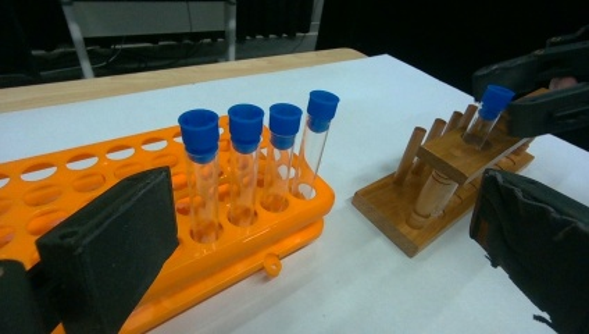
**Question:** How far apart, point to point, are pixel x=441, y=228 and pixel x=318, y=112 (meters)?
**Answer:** 0.154 m

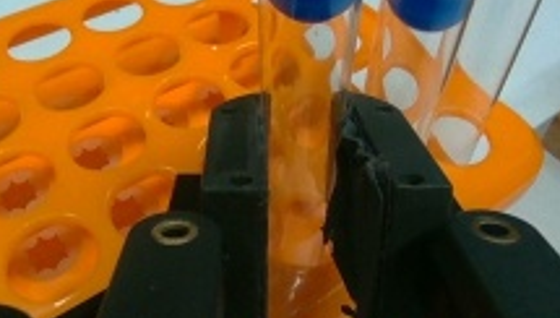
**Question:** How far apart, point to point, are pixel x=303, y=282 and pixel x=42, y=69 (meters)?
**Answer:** 0.094 m

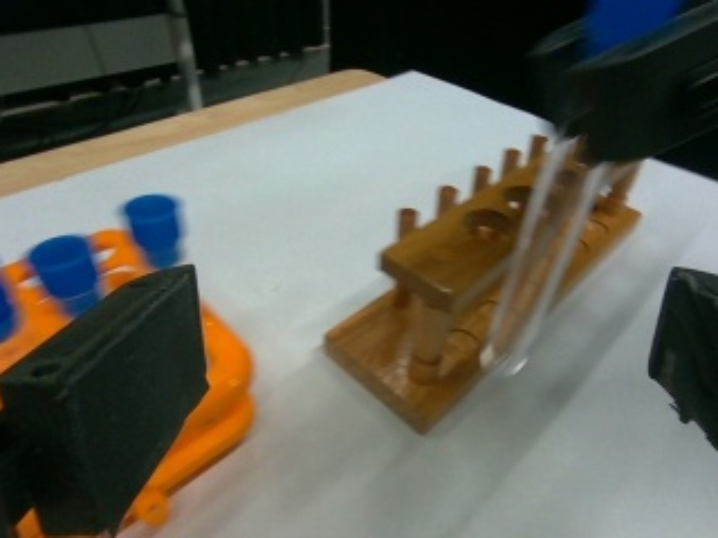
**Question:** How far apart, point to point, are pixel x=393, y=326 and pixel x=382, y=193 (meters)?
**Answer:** 0.153 m

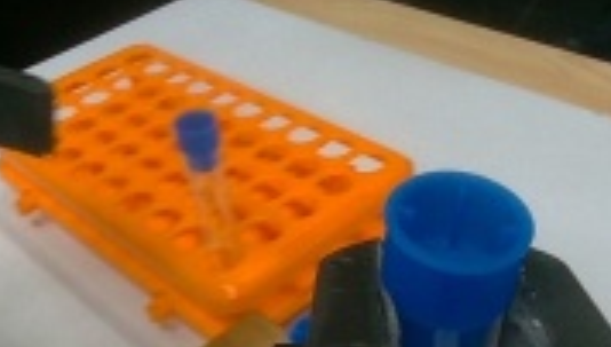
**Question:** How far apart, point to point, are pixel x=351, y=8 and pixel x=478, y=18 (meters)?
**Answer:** 1.133 m

